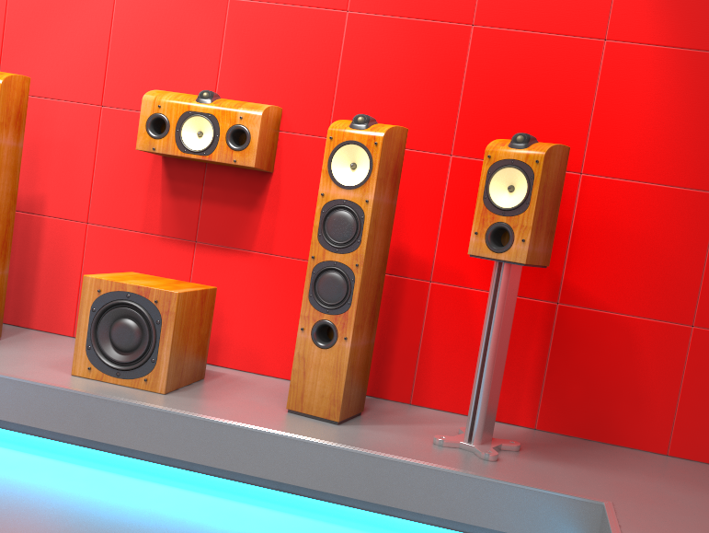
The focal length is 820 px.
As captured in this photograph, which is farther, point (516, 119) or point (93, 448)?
point (516, 119)

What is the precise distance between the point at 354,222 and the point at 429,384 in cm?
85

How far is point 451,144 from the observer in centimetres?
319

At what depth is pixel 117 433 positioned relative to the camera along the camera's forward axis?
2.66 metres

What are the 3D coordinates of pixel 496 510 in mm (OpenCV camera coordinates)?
(423, 728, 2402)

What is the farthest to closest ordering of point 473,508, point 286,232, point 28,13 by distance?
point 28,13
point 286,232
point 473,508

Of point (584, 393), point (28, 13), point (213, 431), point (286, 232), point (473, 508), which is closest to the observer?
point (473, 508)

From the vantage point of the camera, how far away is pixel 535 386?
3.14m

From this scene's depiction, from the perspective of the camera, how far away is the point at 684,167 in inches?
118

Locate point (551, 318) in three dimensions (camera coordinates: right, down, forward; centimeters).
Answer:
(76, 20, 312)

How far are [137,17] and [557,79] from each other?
5.71 ft

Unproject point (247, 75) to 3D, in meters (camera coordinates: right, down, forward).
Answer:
(-0.43, -0.78, 3.36)

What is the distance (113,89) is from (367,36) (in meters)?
1.10

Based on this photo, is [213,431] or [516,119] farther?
[516,119]

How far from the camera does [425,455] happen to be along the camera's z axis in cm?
255

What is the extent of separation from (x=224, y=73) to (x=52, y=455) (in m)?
1.63

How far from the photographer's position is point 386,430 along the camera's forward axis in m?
2.79

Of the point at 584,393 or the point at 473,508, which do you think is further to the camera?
the point at 584,393

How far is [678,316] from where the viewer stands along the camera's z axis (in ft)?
9.92

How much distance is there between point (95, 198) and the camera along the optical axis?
353 centimetres

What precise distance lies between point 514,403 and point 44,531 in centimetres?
177

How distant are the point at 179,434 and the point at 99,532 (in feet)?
1.51

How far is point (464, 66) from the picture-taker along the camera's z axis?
10.4 ft
